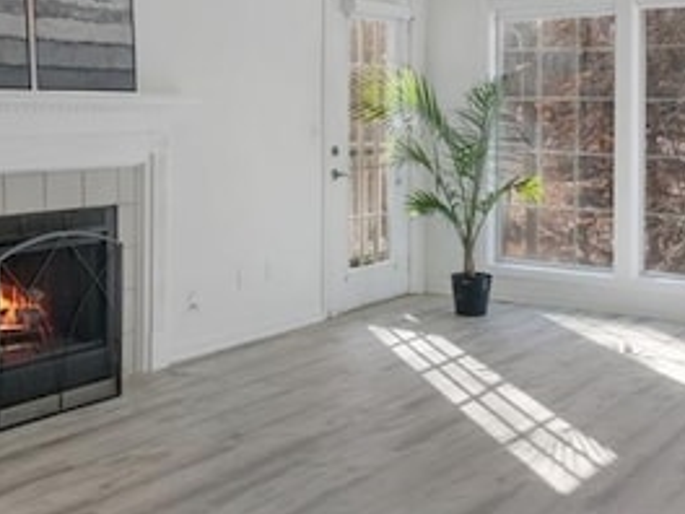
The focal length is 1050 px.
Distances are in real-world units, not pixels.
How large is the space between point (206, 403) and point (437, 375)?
1172 millimetres

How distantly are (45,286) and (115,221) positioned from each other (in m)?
0.48

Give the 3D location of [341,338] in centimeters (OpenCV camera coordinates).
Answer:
(0, 46, 610)

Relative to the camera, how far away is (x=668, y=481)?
3767 millimetres

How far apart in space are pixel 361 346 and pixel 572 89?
7.80 ft

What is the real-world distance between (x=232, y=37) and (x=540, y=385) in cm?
247

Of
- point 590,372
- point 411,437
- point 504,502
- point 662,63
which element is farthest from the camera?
point 662,63

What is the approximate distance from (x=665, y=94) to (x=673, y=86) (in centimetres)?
7

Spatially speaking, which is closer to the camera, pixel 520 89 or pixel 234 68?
pixel 234 68

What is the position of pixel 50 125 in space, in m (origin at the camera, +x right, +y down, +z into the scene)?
(-1.28, -0.58, 4.67)

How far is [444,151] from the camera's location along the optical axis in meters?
7.26

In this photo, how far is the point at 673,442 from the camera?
418 centimetres

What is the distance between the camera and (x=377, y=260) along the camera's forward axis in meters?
7.16

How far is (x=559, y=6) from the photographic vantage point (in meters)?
6.80

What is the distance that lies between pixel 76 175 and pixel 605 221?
3.57m

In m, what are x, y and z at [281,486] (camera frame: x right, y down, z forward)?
(-0.21, 0.80, 3.79)

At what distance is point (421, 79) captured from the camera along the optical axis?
23.1 ft

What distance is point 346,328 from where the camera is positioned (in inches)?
251

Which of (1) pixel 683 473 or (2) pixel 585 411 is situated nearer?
(1) pixel 683 473

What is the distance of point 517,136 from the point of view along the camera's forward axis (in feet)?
23.4

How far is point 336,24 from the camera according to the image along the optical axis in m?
6.45

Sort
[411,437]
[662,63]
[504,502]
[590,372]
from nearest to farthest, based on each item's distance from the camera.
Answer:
[504,502] → [411,437] → [590,372] → [662,63]
